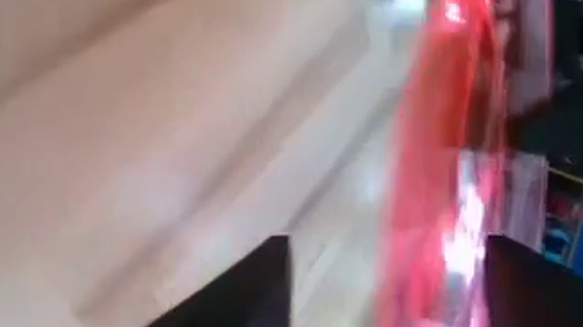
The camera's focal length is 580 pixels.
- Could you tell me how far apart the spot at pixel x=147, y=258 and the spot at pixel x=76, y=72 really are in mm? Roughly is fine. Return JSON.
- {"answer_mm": 73}
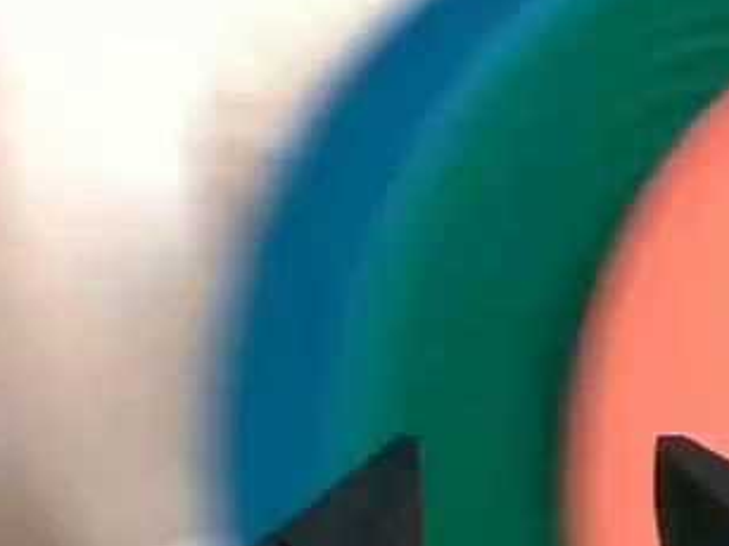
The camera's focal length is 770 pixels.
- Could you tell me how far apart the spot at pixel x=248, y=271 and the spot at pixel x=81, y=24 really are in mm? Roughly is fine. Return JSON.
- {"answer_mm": 66}
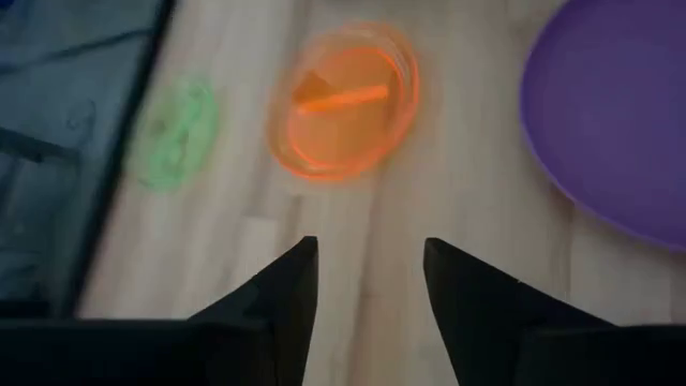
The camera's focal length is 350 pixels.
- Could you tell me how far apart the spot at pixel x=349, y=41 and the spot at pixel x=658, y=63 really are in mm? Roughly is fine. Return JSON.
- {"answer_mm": 235}
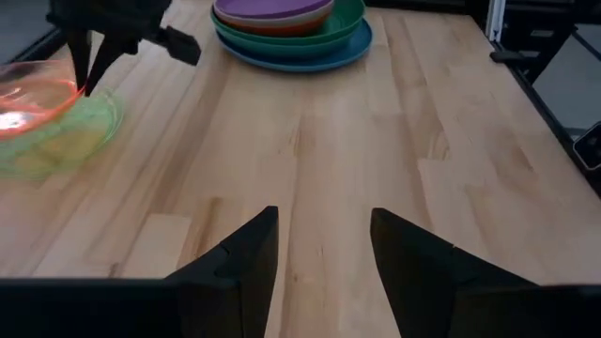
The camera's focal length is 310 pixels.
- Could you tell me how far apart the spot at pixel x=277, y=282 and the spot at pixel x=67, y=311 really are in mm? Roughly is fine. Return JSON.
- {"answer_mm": 226}
